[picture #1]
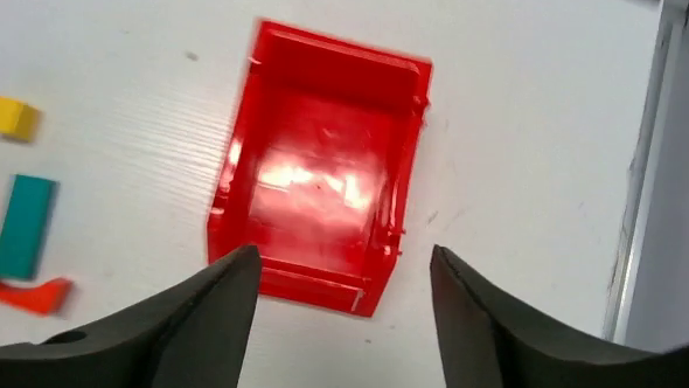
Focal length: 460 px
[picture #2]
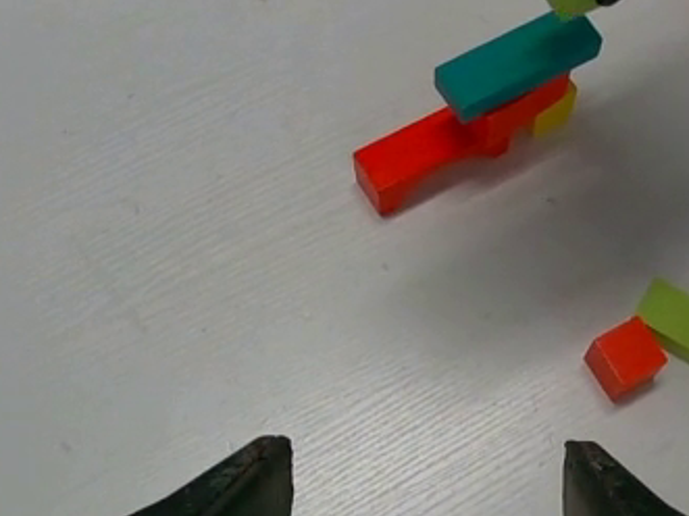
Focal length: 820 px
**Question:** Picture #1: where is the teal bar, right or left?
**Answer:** Left

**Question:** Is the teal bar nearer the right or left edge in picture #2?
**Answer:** Right

